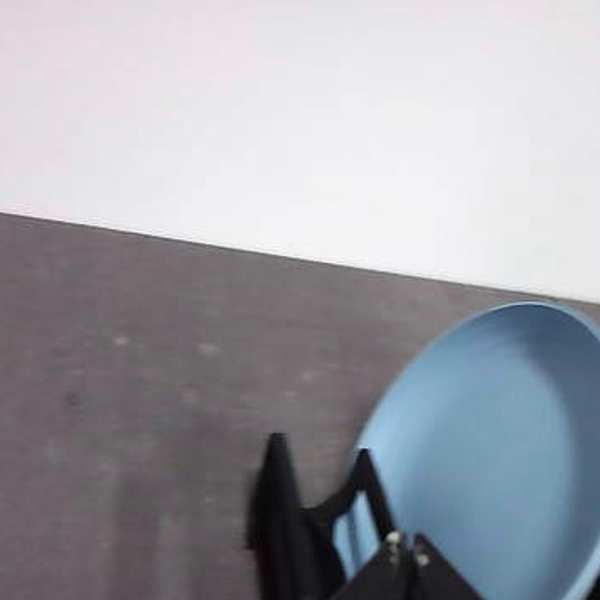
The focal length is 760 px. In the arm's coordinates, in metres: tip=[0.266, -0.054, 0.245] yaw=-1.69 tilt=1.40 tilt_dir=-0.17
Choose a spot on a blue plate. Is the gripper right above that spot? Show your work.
Blue plate: at (501, 437)
Where the gripper would land: below the image
Gap right in the image ≈ 0.087 m
Gap up in the image ≈ 0.251 m
Image right, in the arm's axes = (cos(yaw), sin(yaw)) = (cos(-1.69), sin(-1.69)) = (-0.119, -0.993)
Image up, in the arm's axes = (-sin(yaw), cos(yaw)) = (0.993, -0.119)
Move = gap right * image right + gap up * image up = 0.087 * (-0.119, -0.993) + 0.251 * (0.993, -0.119) = (0.239, -0.116) m
New position = tip + move = (0.266, -0.054) + (0.239, -0.116) = (0.505, -0.170) m
Distance to move = sqrt(0.239^2 + (-0.116)^2) = 0.266 m
Lined up (within 0.02 m)? 0.266 >= 0.02, so no
